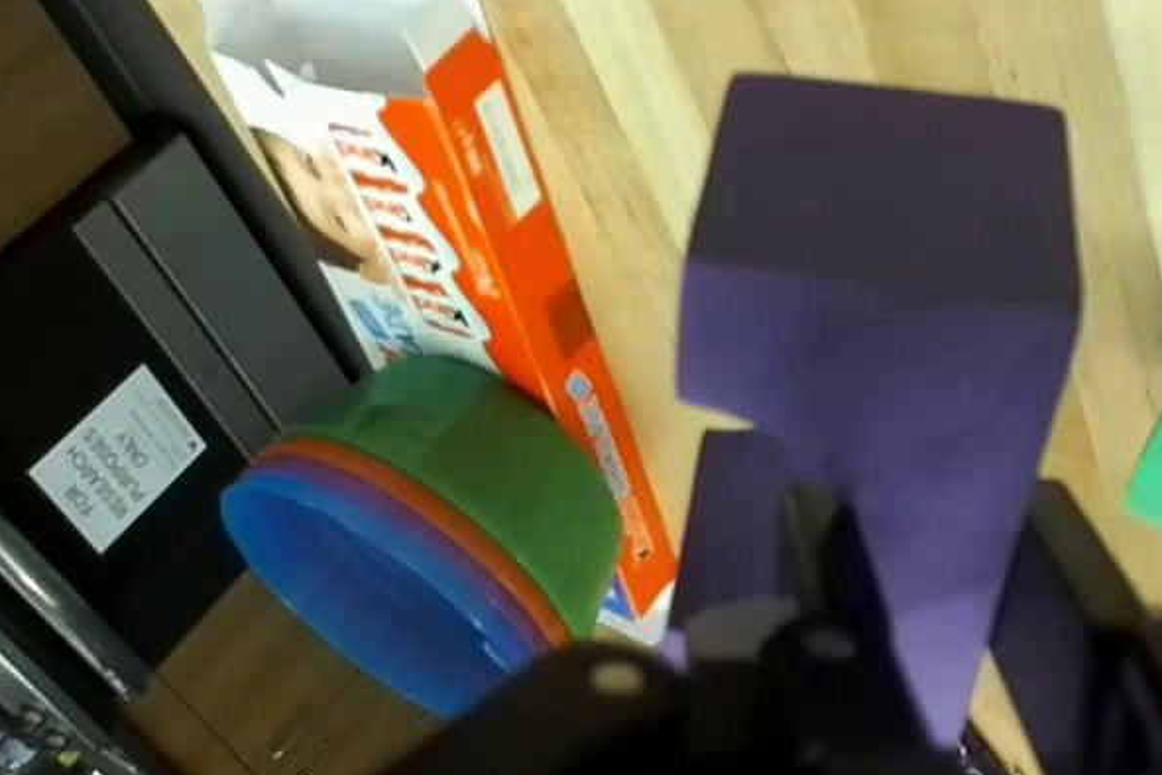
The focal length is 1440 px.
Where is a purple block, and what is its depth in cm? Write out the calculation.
Position in the image: (879, 266)
Edges: (679, 346), (1044, 437)
Size in the image = sqrt((1044 - 679)**2 + (437 - 346)**2) = 376 px
Actual size ~ 3.9 cm
Distance from the camera = focal length * actual size / size in the image = 1440 * 3.9 / 376 = 14.9 cm
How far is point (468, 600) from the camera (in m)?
0.41
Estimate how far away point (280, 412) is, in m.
3.00
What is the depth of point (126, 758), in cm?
286.3
